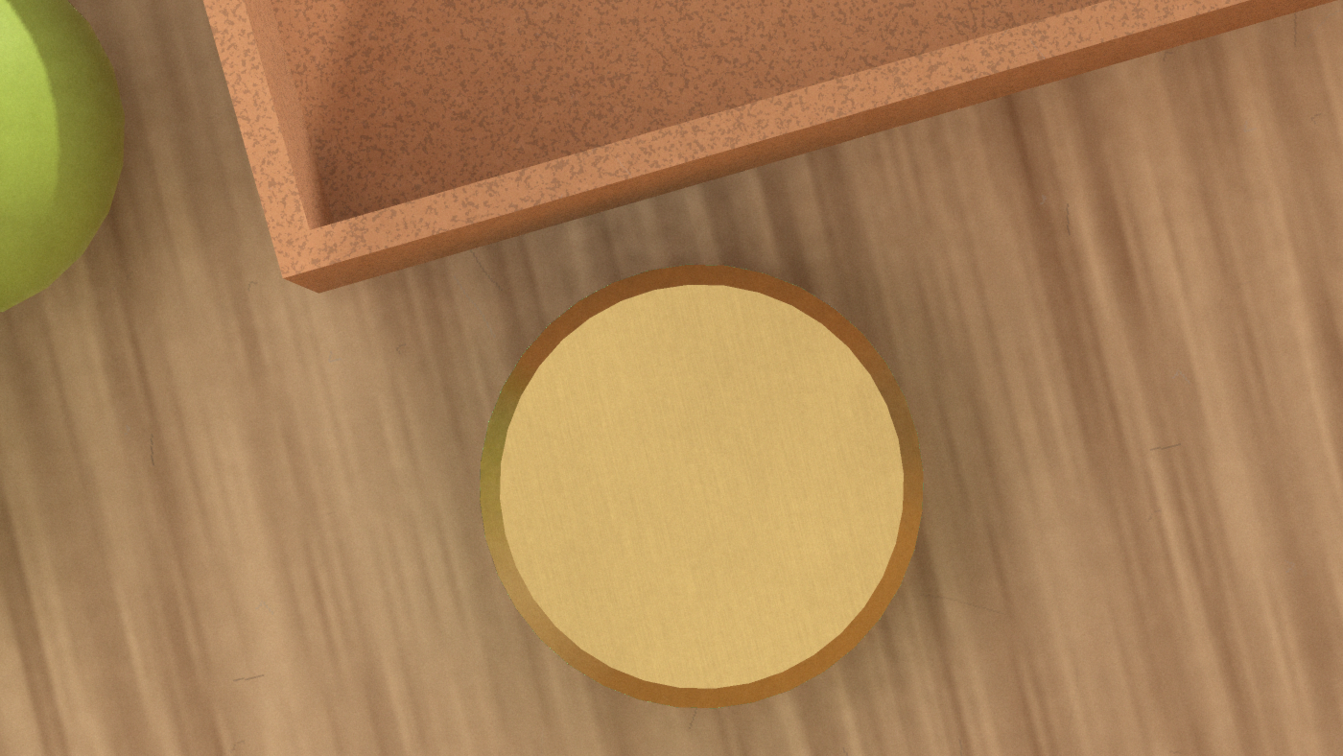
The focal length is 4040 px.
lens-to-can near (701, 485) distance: 0.769 meters
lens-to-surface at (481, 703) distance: 0.803 meters
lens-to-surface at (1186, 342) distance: 0.804 meters
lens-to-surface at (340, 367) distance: 0.804 meters
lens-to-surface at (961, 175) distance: 0.805 meters
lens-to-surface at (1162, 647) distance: 0.803 meters
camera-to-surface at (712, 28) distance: 0.802 meters
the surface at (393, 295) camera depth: 0.804 meters
